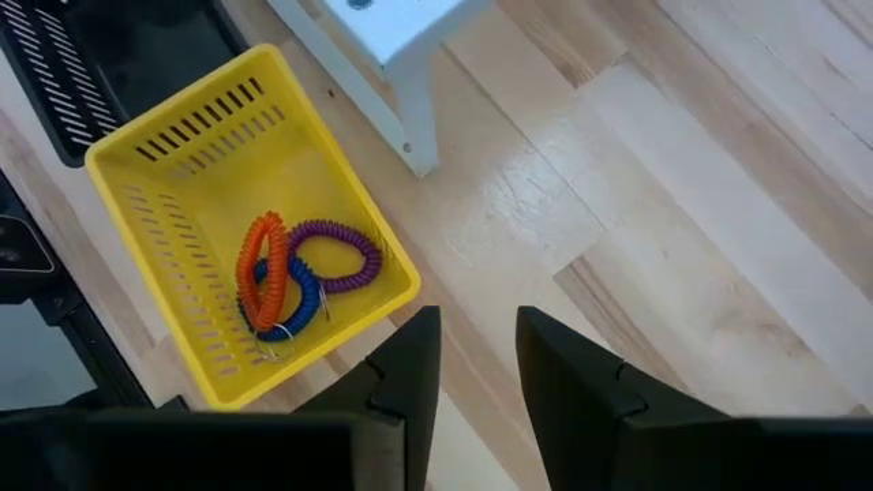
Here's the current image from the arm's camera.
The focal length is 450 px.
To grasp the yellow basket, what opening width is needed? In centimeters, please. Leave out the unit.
11.3
